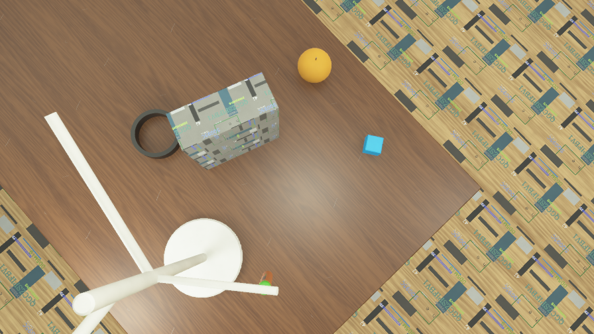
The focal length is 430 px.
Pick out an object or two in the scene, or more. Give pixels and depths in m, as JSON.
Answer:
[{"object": "box", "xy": [227, 122], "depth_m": 0.623}, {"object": "block", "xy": [372, 145], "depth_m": 0.814}]

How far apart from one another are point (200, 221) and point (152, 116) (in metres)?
0.22

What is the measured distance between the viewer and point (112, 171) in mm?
819

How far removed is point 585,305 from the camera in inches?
62.59

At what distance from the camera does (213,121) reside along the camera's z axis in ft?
2.04

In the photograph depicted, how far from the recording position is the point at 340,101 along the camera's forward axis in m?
0.85

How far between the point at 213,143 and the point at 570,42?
1687mm

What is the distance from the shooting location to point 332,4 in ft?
5.62

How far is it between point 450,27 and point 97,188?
1.62 meters

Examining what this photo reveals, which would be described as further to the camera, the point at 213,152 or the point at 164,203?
the point at 164,203

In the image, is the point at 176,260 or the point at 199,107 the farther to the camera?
the point at 176,260

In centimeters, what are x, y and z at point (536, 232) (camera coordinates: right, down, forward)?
(89.4, 24.4, 162.0)

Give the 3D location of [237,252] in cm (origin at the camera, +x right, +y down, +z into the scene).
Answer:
(-11.0, 15.6, 79.3)

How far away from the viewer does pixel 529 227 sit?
1.62 m

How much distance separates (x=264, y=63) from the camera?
85.9cm

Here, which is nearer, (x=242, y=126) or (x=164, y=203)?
(x=242, y=126)

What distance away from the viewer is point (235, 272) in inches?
31.03

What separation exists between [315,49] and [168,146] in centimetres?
33.4
